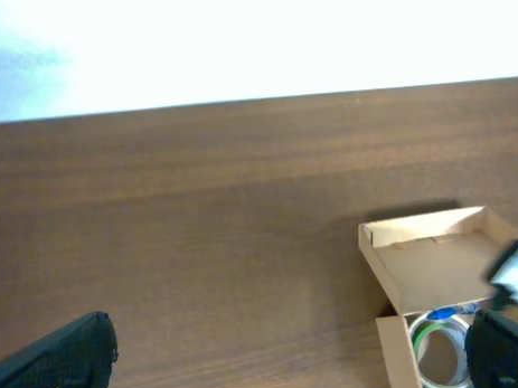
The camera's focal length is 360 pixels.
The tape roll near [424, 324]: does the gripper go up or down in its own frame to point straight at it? down
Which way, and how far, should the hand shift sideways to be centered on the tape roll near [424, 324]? right 16.3 cm
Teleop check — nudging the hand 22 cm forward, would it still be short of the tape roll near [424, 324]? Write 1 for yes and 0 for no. 1
